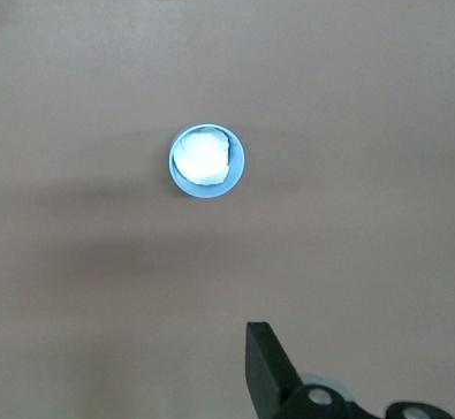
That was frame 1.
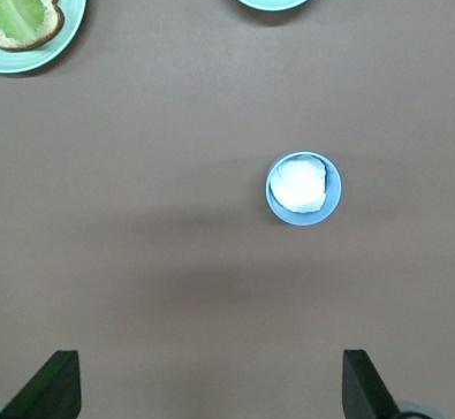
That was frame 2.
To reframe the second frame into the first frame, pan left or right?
right

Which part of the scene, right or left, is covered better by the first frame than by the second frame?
right

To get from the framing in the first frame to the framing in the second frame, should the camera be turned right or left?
left

